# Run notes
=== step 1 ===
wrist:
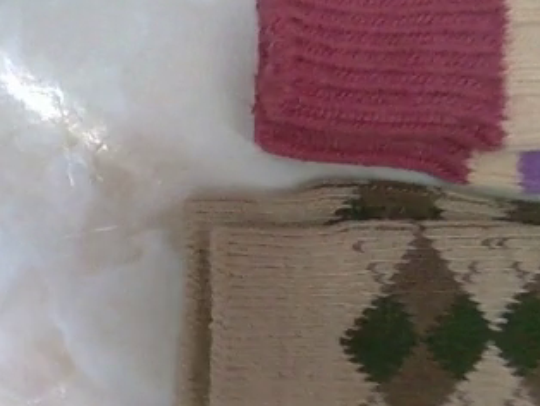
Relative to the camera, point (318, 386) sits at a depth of 123 mm.
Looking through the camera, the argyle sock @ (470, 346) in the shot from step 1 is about 127 mm away.
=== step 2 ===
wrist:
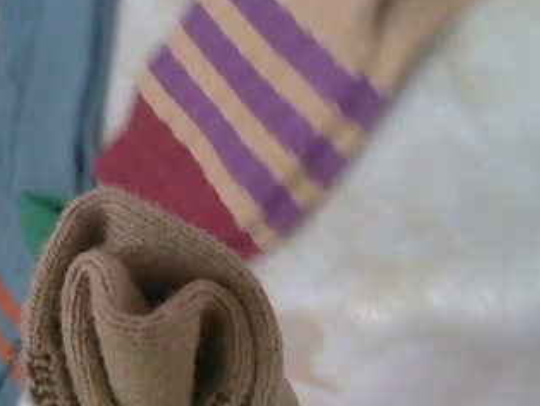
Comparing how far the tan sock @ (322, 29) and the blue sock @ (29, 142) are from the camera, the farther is the blue sock.
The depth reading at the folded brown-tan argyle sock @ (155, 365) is 68 mm.
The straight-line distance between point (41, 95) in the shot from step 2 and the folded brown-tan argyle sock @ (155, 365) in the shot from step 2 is 261 mm.
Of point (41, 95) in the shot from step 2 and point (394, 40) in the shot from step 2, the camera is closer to point (394, 40) in the shot from step 2.
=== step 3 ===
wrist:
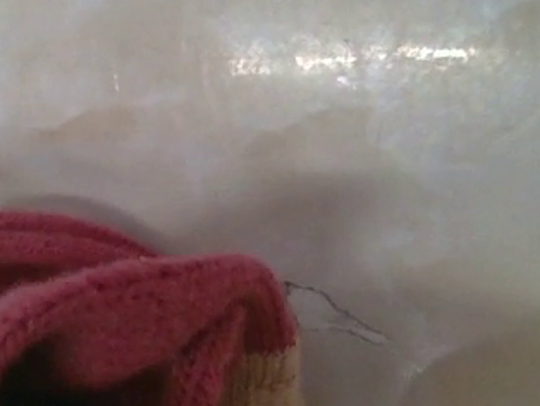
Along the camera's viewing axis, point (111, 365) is 77 mm out.
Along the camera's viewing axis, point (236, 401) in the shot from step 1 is 119 mm out.
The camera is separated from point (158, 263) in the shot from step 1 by 130 mm.
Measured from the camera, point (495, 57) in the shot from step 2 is 199 mm away.
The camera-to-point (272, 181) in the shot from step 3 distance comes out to 101 mm.
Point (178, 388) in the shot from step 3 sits 80 mm from the camera.
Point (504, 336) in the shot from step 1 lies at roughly 129 mm from the camera.
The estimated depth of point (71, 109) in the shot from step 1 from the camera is 126 mm.
